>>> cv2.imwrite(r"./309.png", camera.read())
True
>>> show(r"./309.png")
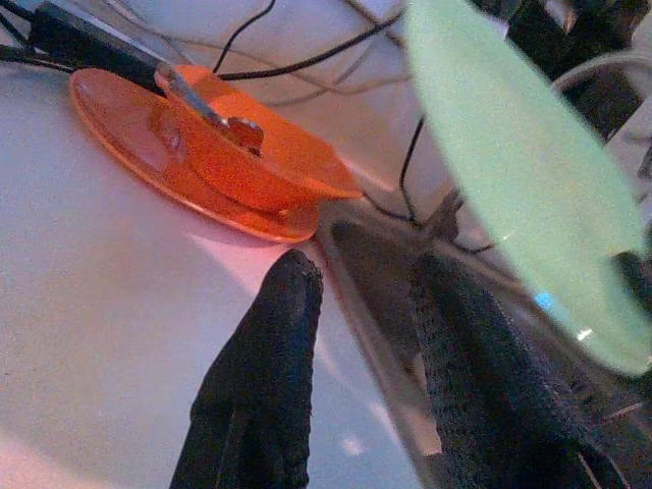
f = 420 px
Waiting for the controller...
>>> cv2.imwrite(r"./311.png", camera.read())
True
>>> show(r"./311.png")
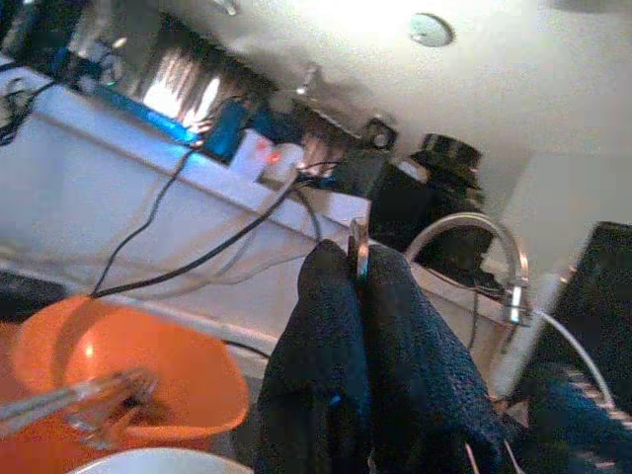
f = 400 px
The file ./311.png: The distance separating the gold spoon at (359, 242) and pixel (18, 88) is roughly 44.4 cm.
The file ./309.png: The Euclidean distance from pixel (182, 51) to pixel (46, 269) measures 36.3 cm.
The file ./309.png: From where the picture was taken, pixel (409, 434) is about 22.7 cm away.
